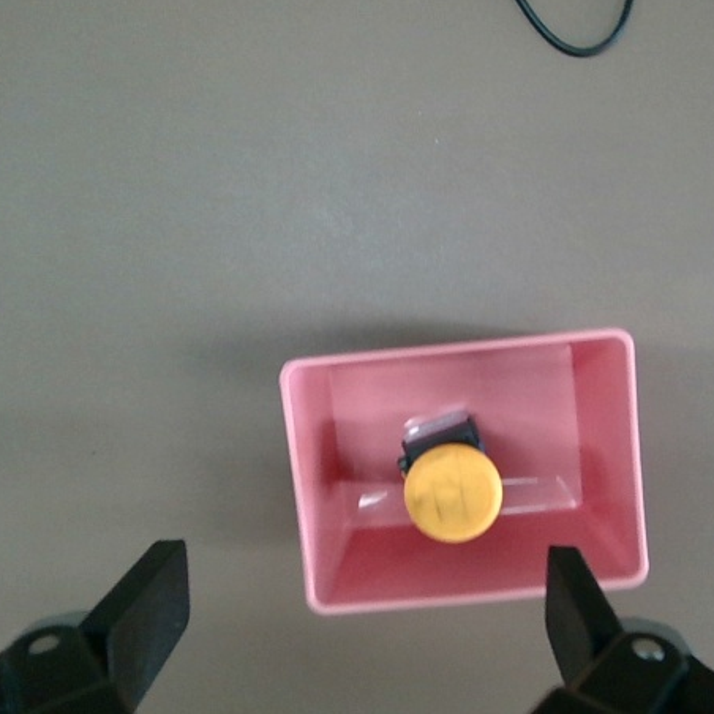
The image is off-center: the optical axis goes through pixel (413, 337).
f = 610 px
> Can you work out the 3D position of the yellow button relative to the camera? Please use x right, y down, z forward and give the numbers in cm.
(1.5, 5.7, 23.8)
